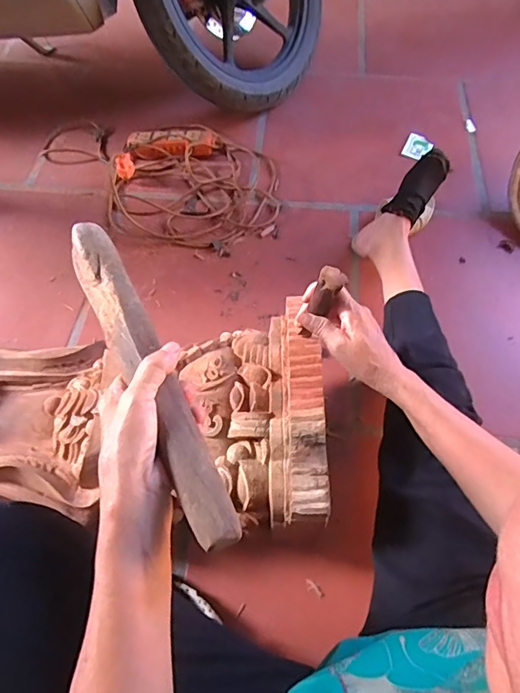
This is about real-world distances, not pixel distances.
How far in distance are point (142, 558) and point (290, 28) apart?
127.7cm

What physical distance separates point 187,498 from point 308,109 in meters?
1.181

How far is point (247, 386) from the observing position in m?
0.601

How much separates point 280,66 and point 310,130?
16.8 cm

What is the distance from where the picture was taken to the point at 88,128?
1175 millimetres

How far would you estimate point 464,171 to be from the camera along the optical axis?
3.691 feet

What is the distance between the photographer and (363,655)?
365 mm

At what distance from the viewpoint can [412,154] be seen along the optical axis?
1.145m

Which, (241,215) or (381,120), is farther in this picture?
(381,120)

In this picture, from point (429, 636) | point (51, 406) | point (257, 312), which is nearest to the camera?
point (429, 636)

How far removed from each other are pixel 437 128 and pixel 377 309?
639 millimetres

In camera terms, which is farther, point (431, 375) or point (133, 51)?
point (133, 51)

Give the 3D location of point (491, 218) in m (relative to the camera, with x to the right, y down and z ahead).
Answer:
(0.501, -0.276, 1.033)

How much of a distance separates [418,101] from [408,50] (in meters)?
0.204

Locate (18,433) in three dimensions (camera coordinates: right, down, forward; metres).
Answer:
(-0.323, 0.117, 0.640)

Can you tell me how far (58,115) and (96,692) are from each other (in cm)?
157.7

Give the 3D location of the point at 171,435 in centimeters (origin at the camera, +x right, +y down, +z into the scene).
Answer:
(-6.6, 6.6, 35.6)

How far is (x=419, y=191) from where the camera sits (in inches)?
34.58

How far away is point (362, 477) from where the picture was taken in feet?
2.365

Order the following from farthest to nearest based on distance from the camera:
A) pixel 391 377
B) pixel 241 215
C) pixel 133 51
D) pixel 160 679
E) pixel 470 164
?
pixel 133 51
pixel 470 164
pixel 241 215
pixel 391 377
pixel 160 679

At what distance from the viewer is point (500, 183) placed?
1120mm

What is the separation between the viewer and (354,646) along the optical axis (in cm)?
38.3

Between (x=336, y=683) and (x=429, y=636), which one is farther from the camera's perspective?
(x=429, y=636)
